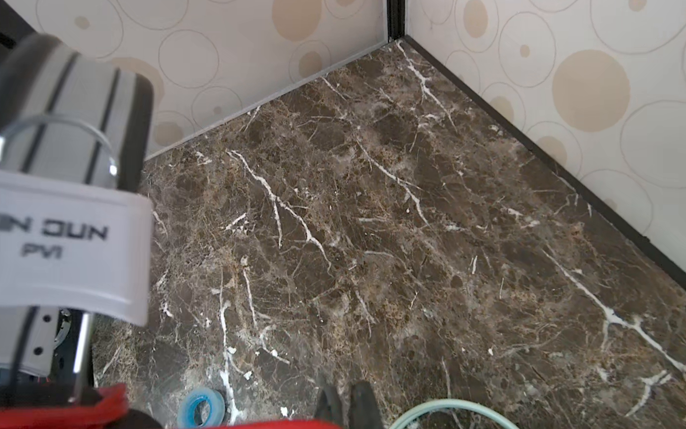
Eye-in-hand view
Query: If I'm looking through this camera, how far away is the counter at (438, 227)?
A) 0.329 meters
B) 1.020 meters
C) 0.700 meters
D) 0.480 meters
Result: D) 0.480 meters
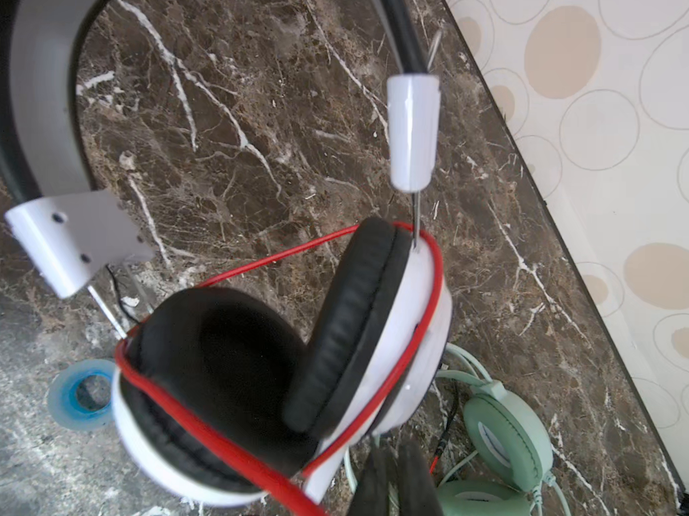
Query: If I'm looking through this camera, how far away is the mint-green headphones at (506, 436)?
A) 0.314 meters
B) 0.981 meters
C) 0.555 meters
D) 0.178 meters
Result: A) 0.314 meters
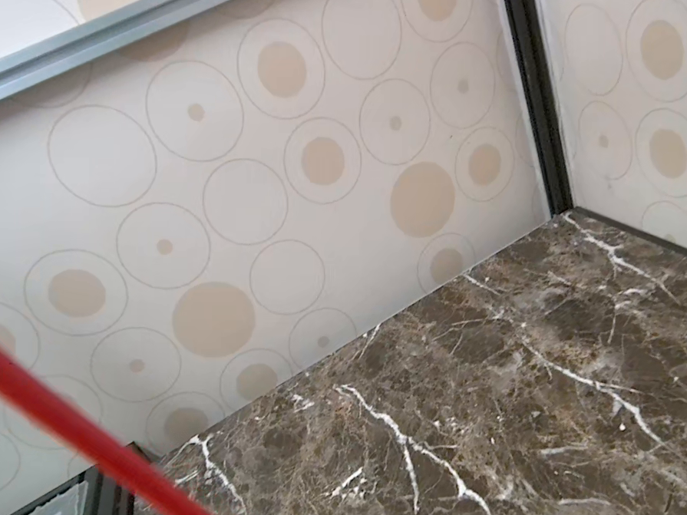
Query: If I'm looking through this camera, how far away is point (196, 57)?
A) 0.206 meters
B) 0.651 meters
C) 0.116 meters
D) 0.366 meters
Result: B) 0.651 meters
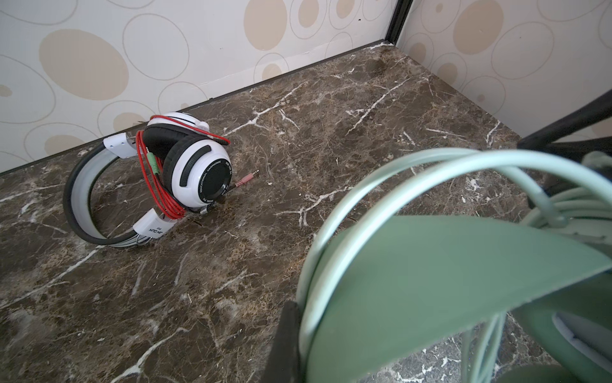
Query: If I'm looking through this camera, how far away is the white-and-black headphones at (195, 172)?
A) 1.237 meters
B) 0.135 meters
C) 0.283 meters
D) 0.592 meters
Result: C) 0.283 meters
